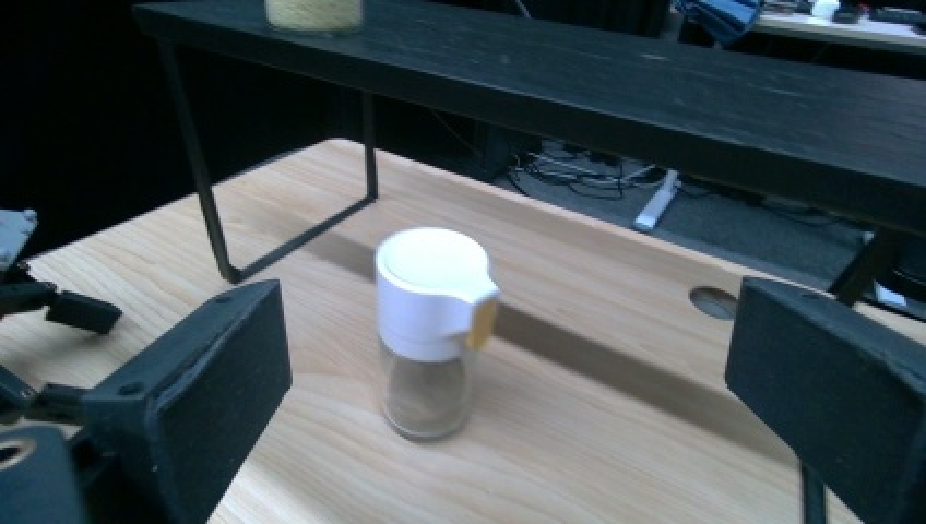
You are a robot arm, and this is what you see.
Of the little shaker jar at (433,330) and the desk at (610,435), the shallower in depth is the little shaker jar.
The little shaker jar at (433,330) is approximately 6.0 cm in width.
